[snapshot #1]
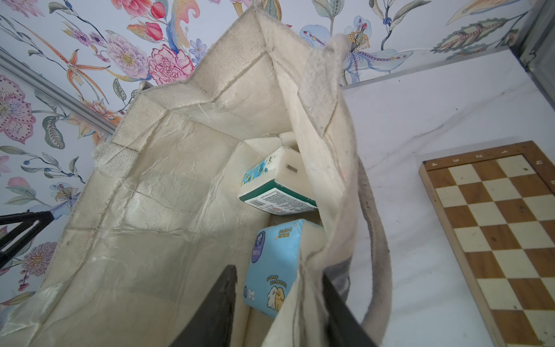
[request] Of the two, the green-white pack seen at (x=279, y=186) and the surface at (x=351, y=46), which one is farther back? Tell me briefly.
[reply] That's the surface at (x=351, y=46).
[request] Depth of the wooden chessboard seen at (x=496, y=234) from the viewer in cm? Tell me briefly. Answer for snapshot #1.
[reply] Roughly 22.6 cm from the viewpoint.
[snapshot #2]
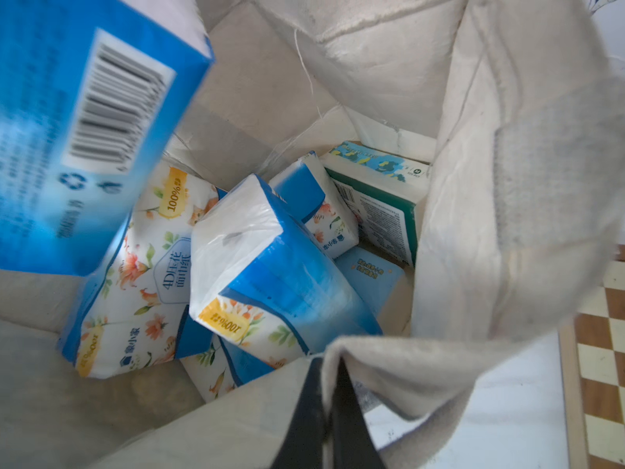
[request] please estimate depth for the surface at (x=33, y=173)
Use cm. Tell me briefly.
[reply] 8.7 cm from the camera.
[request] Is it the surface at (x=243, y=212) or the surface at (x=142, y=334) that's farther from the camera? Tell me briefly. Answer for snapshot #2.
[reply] The surface at (x=142, y=334), by depth.
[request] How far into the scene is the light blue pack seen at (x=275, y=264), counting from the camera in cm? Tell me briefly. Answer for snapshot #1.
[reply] About 23.1 cm.
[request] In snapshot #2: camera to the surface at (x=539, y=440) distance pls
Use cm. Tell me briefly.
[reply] Approximately 23.5 cm.
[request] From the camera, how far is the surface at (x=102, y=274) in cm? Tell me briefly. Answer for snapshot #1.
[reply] Approximately 21.6 cm.
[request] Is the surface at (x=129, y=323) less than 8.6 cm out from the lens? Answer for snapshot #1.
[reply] no
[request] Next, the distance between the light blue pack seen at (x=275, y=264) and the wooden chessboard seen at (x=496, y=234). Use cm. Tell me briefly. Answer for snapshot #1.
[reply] The distance is about 25.8 cm.
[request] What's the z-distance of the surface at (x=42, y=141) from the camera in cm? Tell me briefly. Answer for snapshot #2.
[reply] Maybe 8.1 cm.
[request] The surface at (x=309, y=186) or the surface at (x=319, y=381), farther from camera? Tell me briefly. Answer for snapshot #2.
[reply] The surface at (x=309, y=186), by depth.
